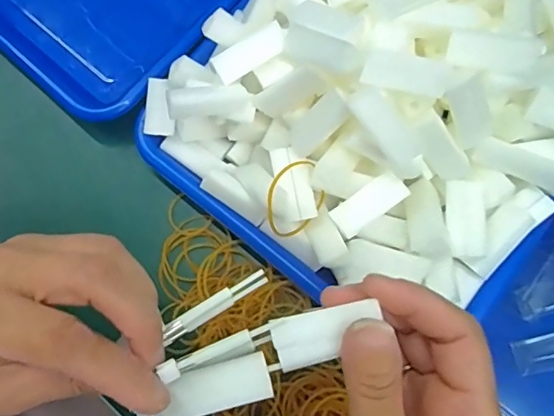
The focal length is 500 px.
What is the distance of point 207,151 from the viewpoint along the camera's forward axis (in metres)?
0.332

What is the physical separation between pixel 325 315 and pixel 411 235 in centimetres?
11.3

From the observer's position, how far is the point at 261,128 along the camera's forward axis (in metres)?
0.323

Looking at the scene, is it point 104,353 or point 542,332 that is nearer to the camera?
point 104,353

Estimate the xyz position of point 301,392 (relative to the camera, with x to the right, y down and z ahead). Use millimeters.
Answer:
(14, 109, 318)

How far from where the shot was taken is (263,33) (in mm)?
284

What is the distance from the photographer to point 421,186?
0.316 m

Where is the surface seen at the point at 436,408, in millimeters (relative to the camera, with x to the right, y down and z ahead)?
(62, 78, 215)

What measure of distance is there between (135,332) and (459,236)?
191 mm

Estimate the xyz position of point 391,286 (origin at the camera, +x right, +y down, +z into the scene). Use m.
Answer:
(0.045, 0.030, 0.208)

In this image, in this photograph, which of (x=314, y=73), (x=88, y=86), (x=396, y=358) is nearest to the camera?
(x=396, y=358)

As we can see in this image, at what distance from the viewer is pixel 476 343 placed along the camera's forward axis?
208mm

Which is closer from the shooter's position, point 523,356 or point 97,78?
point 523,356

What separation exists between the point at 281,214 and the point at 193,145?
8.2 cm

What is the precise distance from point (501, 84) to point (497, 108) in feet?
0.067

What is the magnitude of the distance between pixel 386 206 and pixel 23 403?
0.681 ft

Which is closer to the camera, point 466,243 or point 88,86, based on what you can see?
point 466,243

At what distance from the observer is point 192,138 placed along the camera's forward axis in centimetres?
33.0

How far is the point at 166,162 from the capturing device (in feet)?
1.096

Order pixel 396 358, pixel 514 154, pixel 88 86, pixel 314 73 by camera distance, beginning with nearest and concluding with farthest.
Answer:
pixel 396 358
pixel 314 73
pixel 514 154
pixel 88 86

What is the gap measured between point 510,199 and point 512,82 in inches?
2.86

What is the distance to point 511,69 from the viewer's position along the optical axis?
10.78 inches

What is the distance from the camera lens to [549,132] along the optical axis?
0.307 m
